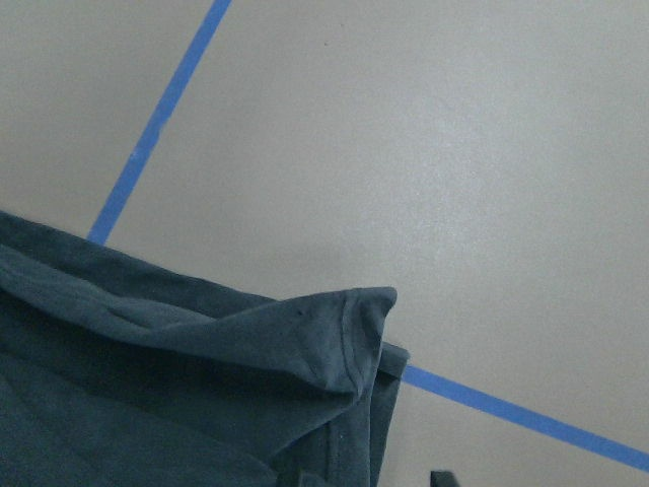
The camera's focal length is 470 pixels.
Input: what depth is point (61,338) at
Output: About 224 millimeters.
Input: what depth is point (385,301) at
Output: About 245 millimeters.
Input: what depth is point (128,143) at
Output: About 269 millimeters.
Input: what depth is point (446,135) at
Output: About 313 millimeters.
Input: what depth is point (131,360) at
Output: About 226 millimeters.
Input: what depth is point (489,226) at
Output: About 299 millimeters.
